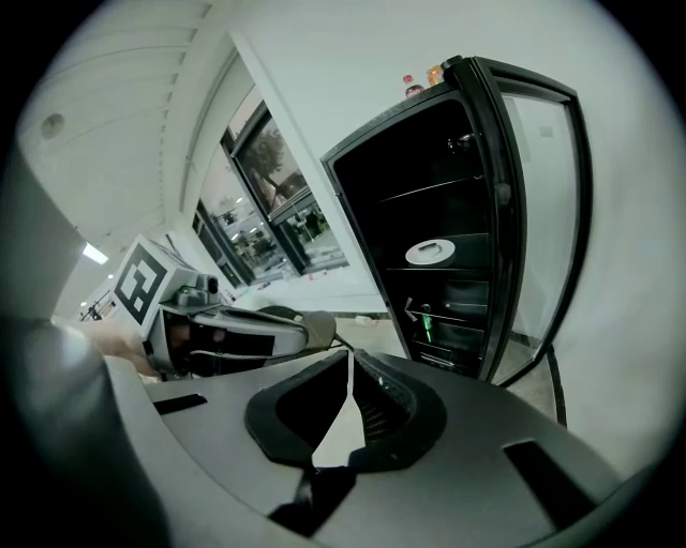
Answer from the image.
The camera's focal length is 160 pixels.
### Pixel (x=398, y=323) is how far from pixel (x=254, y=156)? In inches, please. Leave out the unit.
68.2

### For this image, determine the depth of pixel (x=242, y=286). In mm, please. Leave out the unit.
2844

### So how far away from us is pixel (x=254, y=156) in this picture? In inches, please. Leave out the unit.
45.7

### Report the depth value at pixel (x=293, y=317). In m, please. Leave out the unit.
0.995

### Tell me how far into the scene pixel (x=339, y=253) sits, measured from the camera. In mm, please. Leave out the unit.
1434

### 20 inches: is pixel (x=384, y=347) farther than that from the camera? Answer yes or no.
yes

